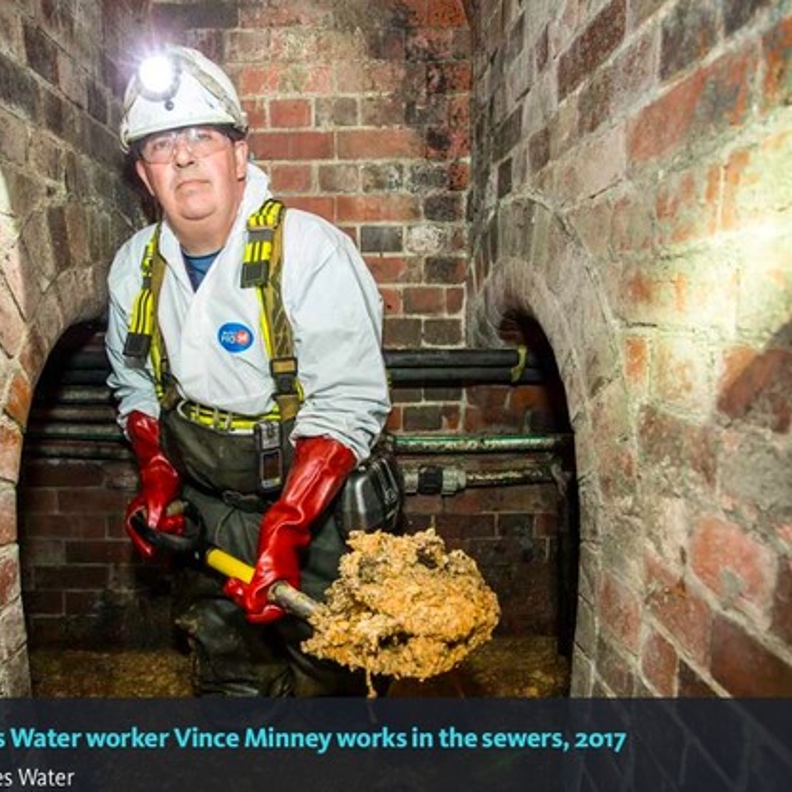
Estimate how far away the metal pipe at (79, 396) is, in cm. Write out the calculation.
Edge pixels: (36, 397), (111, 397)
Physical size ≈ 32.4 cm
Apparent size = 111 - 36 = 75 px
Focal length ≈ 630 px
Depth = focal length · physical size / apparent size = 630 · 32.4 / 75 = 272.2 cm
